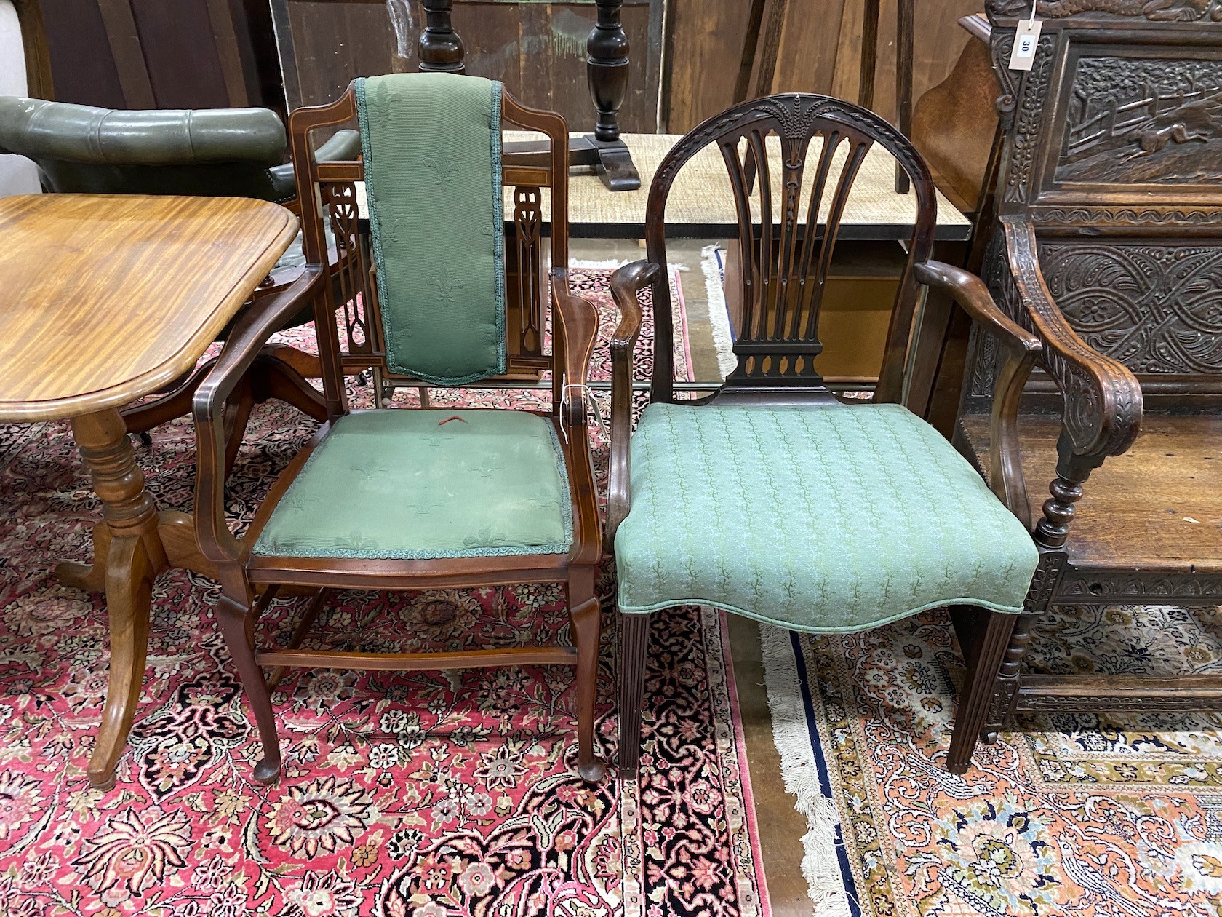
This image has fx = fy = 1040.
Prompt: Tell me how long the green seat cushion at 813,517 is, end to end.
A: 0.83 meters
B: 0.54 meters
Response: B

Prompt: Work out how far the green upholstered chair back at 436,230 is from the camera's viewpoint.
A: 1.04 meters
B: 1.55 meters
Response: B

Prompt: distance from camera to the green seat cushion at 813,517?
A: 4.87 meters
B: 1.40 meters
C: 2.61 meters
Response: B

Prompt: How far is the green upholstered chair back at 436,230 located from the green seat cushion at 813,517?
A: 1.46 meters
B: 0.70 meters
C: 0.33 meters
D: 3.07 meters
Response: B

